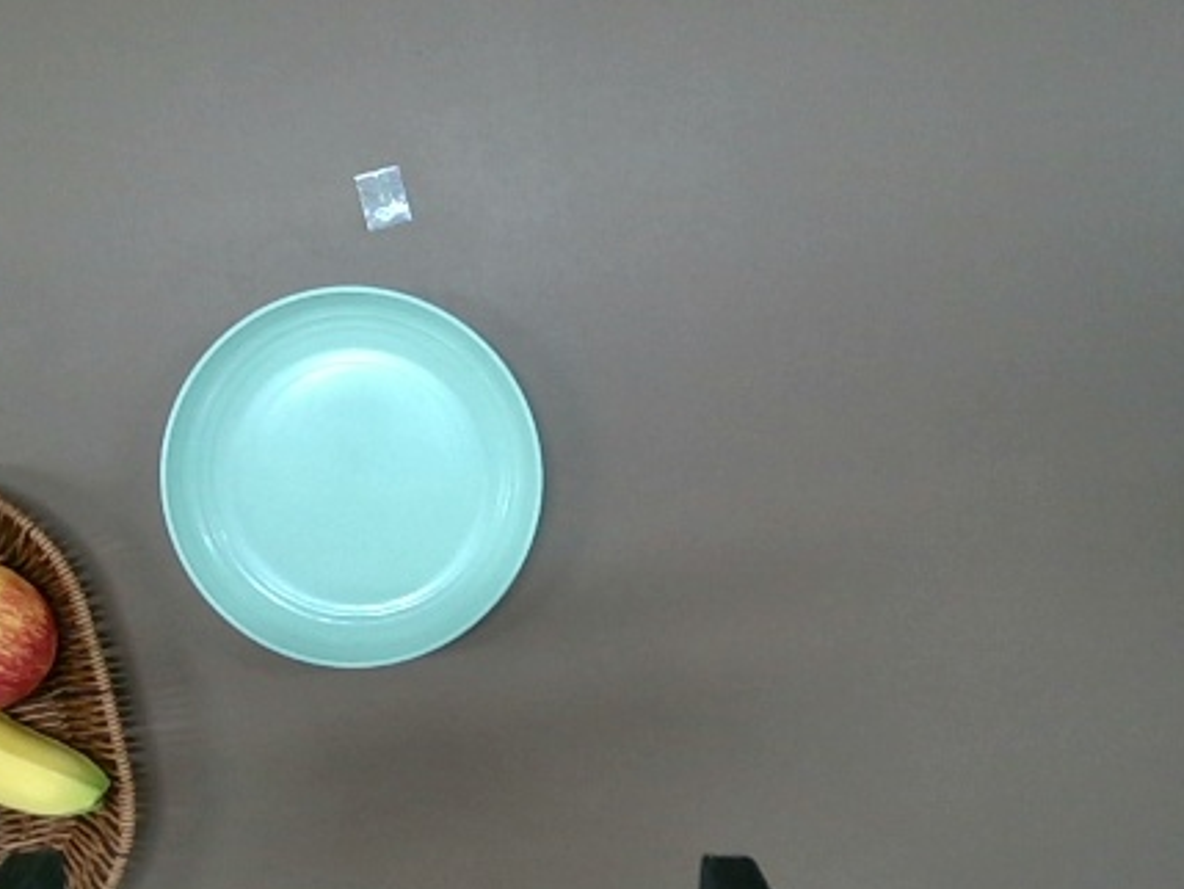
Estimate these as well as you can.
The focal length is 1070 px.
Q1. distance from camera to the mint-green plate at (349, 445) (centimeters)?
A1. 56.9 centimeters

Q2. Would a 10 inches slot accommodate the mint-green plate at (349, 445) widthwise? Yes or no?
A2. Yes

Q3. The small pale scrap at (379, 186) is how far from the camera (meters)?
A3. 0.562 meters

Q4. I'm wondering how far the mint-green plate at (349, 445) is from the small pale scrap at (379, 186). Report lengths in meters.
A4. 0.137 meters

